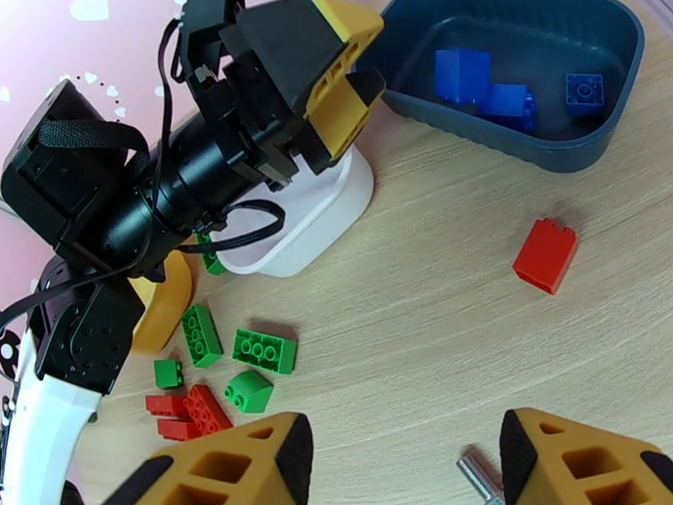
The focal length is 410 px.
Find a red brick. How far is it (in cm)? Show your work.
Pixel: (544, 254)
Edges: (531, 285), (560, 225)
Span in pixels = sqrt((560 - 531)^2 + (285 - 225)^2) = 67 px
Physical span ≈ 4.5 cm
Distance from the camera = focal length * physical span / span in pixels = 410 * 4.5 / 67 = 27.5 cm
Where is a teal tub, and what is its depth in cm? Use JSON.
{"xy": [504, 9], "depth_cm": 35.1}
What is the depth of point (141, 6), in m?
0.40
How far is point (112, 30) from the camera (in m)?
0.41
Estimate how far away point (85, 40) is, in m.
0.40
